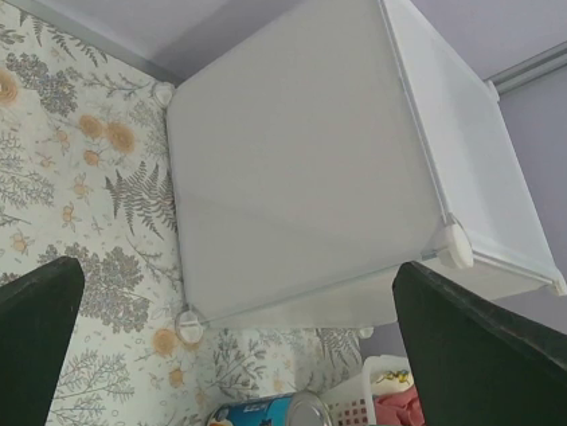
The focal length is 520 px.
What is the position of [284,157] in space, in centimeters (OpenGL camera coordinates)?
(0.0, 5.7, -53.9)

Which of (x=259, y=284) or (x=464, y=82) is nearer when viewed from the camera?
(x=259, y=284)

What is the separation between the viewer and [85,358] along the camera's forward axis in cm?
46.9

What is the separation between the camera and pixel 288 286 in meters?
0.510

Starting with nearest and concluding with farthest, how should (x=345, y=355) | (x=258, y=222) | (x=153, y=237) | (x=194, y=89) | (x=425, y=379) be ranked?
(x=425, y=379) < (x=258, y=222) < (x=153, y=237) < (x=194, y=89) < (x=345, y=355)

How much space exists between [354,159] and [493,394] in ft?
1.324

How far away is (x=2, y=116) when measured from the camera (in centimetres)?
48.2

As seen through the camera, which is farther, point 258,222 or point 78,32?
point 78,32

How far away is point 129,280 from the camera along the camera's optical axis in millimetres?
540

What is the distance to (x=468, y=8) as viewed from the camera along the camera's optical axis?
0.713 m

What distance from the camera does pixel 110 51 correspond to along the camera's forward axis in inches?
25.12

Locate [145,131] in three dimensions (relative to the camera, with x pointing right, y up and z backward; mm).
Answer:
(-171, 102, -636)

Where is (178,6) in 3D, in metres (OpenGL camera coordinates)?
(-0.129, 0.253, -0.626)

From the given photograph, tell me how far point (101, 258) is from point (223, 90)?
0.240 metres

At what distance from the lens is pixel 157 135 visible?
653 millimetres

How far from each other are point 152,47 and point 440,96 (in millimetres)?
377

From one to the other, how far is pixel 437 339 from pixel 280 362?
599 mm

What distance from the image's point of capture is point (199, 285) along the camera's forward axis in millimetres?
583

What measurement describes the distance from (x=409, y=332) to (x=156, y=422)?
1.432 feet

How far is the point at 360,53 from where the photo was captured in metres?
0.507

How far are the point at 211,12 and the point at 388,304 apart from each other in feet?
1.376

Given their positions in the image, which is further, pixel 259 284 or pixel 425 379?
pixel 259 284

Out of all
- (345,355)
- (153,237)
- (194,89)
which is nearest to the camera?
(153,237)
